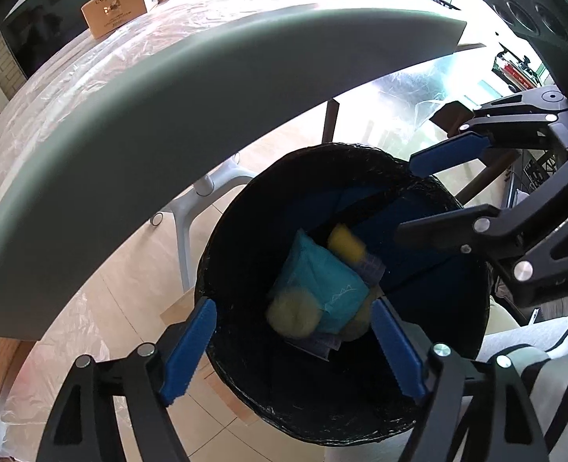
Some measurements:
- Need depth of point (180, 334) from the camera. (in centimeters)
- 7.8 centimeters
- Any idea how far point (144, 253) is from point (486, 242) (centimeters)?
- 90.6 centimeters
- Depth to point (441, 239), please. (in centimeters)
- 8.2 centimeters
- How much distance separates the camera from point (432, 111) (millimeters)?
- 313 millimeters
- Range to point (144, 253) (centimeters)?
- 76.1 centimeters
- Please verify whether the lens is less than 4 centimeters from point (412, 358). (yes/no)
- no
